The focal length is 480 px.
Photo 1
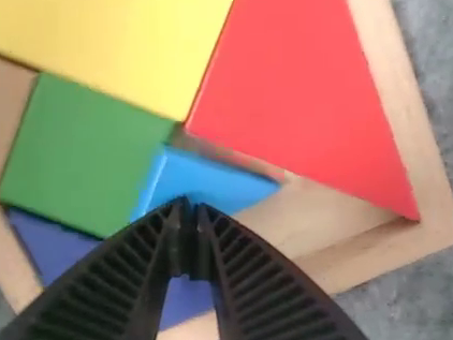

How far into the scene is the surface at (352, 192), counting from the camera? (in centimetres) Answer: 12.9 centimeters
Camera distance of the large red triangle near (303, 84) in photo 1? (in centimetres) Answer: 12.1 centimeters
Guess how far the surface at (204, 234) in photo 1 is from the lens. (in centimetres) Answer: 11.9 centimeters
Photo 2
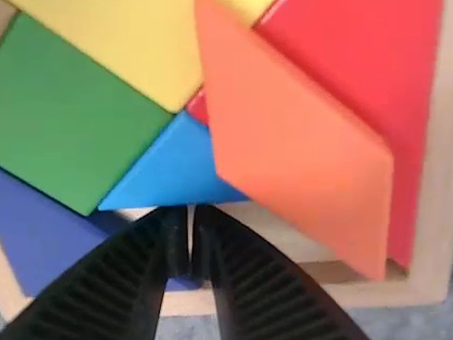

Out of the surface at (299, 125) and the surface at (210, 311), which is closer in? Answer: The surface at (299, 125)
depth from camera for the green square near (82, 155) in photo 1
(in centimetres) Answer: 12.2 centimeters
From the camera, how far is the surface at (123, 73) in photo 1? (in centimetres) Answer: 11.7 centimeters
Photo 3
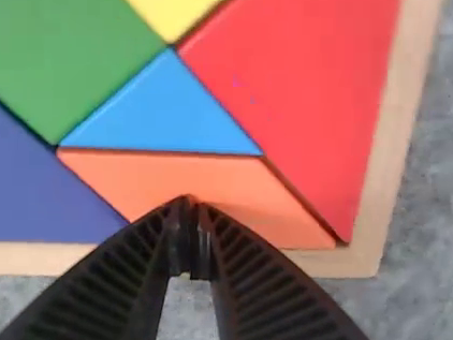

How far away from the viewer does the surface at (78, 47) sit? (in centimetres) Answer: 10.4 centimeters
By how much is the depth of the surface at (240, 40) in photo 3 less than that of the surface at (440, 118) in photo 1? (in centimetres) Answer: 2.7 centimeters
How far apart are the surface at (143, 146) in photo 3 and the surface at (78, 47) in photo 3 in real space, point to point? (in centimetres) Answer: 2.7 centimeters
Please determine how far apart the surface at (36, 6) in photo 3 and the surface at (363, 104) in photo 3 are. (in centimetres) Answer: 7.7 centimeters
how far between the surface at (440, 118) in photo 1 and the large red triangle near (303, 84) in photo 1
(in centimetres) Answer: 4.3 centimeters
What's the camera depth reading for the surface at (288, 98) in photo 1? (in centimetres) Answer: 12.1 centimeters
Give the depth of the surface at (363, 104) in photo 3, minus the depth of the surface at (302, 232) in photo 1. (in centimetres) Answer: -2.3 centimeters
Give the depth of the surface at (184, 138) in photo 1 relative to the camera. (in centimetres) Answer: 12.8 centimeters
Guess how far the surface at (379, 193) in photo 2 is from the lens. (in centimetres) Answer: 10.2 centimeters
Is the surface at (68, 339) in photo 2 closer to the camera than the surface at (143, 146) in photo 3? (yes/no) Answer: Yes
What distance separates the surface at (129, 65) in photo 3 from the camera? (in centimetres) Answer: 10.7 centimeters
